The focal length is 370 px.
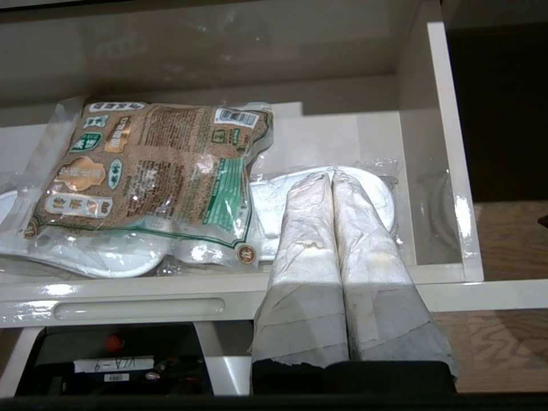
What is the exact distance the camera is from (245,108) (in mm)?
514

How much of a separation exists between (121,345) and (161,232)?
0.290 m

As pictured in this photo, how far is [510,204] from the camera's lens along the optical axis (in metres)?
0.840

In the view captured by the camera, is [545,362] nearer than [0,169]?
No

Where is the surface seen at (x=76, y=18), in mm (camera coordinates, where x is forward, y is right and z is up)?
(383, -198, 189)

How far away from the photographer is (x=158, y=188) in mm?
451

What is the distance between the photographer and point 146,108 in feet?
1.620

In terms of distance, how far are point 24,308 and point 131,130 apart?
0.251m

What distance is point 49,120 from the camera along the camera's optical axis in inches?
21.53

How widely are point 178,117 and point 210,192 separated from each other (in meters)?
0.112

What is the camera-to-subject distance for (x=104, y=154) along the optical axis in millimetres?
471

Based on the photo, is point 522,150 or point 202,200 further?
point 522,150

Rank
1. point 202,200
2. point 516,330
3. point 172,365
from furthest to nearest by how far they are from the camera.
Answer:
point 516,330
point 172,365
point 202,200

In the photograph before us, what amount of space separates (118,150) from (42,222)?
12.0 cm

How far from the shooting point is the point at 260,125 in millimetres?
486

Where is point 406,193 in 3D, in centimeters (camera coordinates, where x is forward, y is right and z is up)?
(46.8, 17.2, 1.6)

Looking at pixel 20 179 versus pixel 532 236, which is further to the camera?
pixel 532 236

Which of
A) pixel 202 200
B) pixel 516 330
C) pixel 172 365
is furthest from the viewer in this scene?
pixel 516 330

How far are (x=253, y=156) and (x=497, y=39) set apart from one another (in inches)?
33.43

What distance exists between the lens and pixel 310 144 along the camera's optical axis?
0.503 m

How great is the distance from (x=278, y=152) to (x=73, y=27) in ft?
0.878

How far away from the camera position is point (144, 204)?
0.447 meters

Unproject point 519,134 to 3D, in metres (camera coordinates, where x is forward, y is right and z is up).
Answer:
(0.870, 0.611, 0.177)
